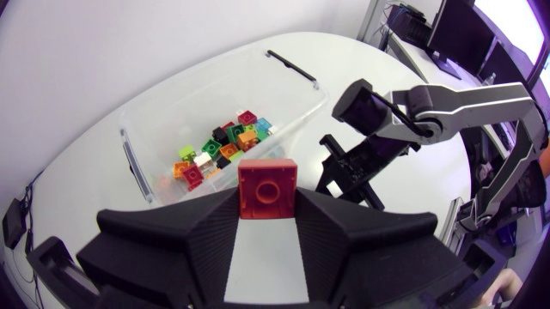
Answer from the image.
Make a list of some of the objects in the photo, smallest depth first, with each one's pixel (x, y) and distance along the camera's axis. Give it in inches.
1. clear plastic bin: [185, 108]; 12.4 in
2. orange toy brick: [179, 167]; 14.0 in
3. orange toy brick: [246, 141]; 14.1 in
4. green toy brick: [186, 154]; 14.2 in
5. orange toy brick: [228, 151]; 15.0 in
6. green toy brick: [233, 132]; 15.2 in
7. green toy brick: [211, 147]; 15.3 in
8. blue toy brick: [262, 124]; 16.0 in

